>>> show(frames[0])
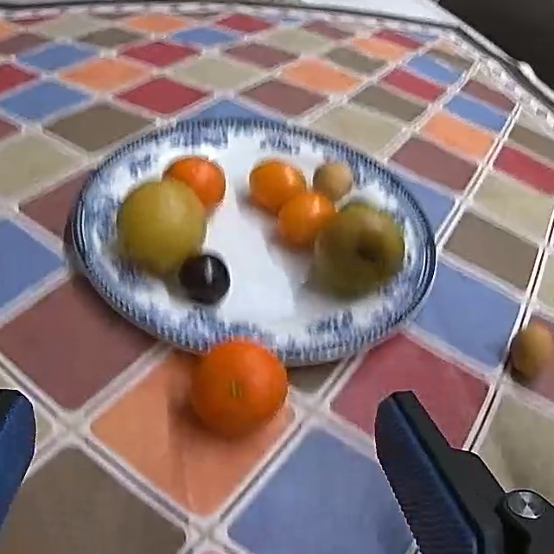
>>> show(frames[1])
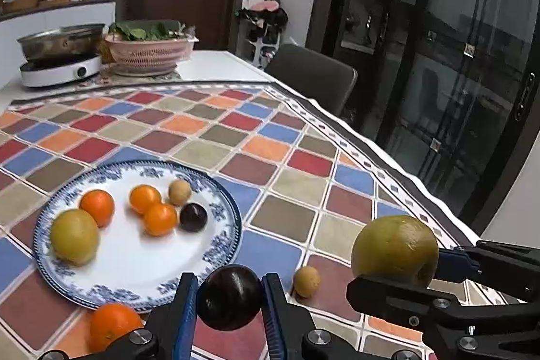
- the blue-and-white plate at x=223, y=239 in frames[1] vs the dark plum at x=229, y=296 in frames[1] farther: blue-and-white plate
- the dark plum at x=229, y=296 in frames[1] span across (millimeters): 28
